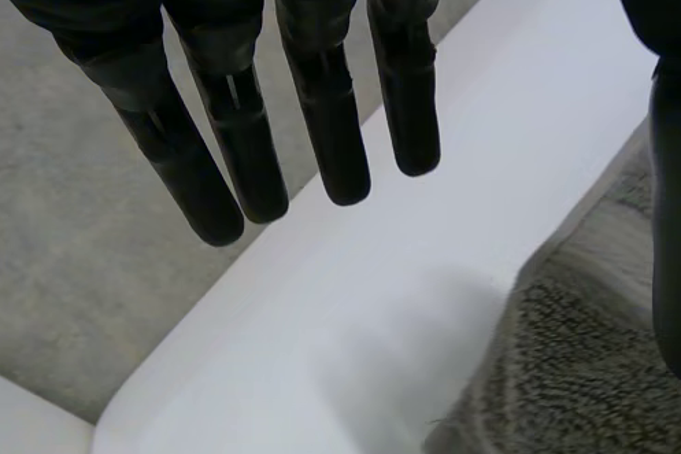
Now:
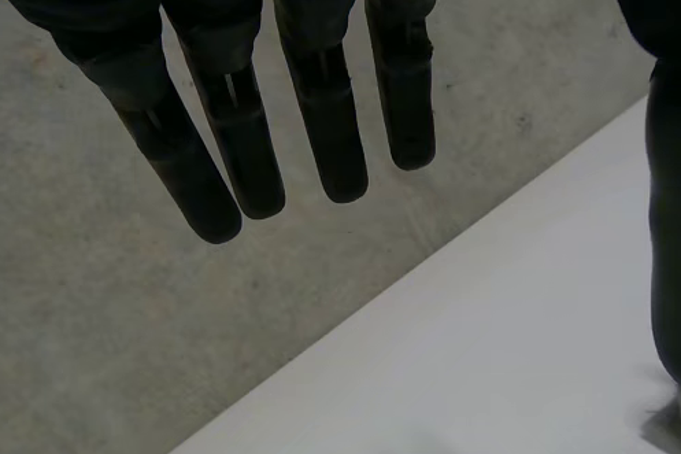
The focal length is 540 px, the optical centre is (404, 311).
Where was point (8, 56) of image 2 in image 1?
out of view
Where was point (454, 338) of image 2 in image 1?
[498, 102]
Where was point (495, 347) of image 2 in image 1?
[556, 92]
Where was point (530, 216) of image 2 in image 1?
out of view
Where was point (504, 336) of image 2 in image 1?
[565, 78]
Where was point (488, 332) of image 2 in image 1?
[542, 82]
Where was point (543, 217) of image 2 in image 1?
out of view
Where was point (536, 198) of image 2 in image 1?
out of view
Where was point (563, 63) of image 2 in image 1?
out of view
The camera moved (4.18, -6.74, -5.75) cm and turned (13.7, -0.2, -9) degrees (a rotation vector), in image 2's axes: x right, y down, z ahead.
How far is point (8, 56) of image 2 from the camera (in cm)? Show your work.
Same point in image 1: out of view, so can't triangulate
Estimated depth: about 51.4 cm
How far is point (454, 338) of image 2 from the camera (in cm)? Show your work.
Same point in image 1: (498, 102)
Lens distortion: small
Corrected for the turn = (498, 102) rotated by (-13.7, 0.2, 9) degrees = (515, 256)
Parallax in y = 256 - 338 = -82 px
Pixels from centre = 256 - 311 = -55 px
Depth = (focal length * move down - pixels from centre * move ahead) / parallax = (540 * (-6.74) - (-55) * (-5.75)) / (-82) = (-3639.6 - 316.25) / (-82) = -3955.85 / (-82) = 48.2 cm
